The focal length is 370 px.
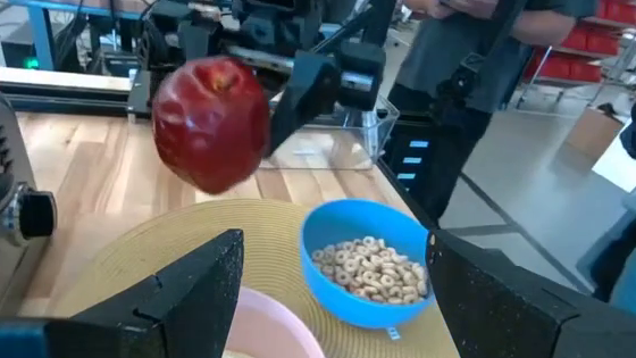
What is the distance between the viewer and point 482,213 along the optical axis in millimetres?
2440

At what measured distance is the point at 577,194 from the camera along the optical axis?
2964 millimetres

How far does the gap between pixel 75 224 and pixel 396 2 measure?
601 mm

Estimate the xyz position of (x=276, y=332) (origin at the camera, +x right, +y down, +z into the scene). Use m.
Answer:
(-0.038, 0.140, 0.332)

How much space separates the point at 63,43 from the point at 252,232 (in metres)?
1.95

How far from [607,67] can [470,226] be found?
4.04 m

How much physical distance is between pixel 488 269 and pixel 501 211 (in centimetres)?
270.0

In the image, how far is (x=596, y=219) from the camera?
2.68 metres

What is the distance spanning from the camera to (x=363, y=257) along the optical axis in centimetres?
39.6

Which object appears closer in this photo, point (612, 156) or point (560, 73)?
point (612, 156)

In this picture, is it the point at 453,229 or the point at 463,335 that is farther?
the point at 453,229

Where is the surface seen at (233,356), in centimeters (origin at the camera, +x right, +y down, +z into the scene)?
(-6.9, 14.3, 29.2)

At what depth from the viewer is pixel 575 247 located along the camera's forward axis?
2.31 m

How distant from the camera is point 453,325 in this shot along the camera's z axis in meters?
0.09

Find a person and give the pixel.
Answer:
[485, 43]

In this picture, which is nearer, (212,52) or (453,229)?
(212,52)

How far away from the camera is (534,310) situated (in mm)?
65

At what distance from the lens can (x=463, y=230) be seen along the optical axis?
87.61 inches
